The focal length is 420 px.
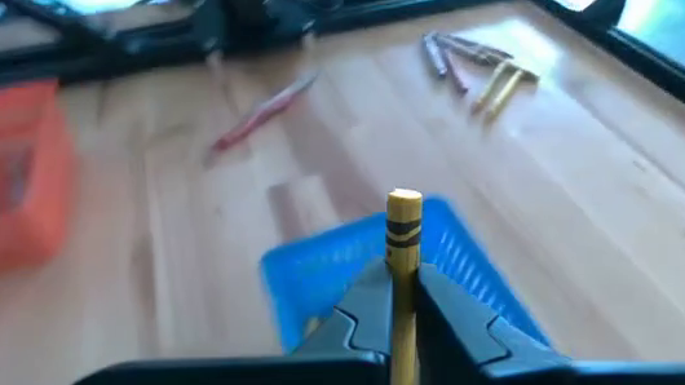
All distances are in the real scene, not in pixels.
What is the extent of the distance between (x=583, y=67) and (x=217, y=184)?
1.299ft

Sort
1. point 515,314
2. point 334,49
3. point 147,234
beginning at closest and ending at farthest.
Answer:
1. point 515,314
2. point 147,234
3. point 334,49

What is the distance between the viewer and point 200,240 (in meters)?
0.312

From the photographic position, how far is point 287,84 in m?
0.446

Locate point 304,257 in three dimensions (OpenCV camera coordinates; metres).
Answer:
(-0.021, 0.037, 0.238)

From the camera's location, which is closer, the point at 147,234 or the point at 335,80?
the point at 147,234

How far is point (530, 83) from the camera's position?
426mm

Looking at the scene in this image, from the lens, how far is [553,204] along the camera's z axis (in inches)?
12.44

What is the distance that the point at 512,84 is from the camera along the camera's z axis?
16.37 inches

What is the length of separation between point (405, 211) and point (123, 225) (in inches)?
11.58

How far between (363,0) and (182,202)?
0.362 m

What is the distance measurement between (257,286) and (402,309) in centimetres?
20.5

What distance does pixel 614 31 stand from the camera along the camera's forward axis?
464mm

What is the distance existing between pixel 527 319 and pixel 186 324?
0.202 meters

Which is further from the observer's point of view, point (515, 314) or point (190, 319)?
point (190, 319)

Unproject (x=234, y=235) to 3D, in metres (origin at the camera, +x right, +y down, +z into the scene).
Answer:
(-0.079, 0.032, 0.314)

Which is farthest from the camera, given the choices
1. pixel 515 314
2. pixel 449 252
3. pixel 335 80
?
pixel 335 80

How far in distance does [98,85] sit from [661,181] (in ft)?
1.781

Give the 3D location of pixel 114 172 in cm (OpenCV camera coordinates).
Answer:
(-19.3, -1.7, 36.8)

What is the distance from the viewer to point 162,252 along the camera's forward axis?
30.8cm

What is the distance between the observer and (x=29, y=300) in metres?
0.287

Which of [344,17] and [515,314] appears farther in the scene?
[344,17]

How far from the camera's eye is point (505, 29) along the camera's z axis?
0.506 meters
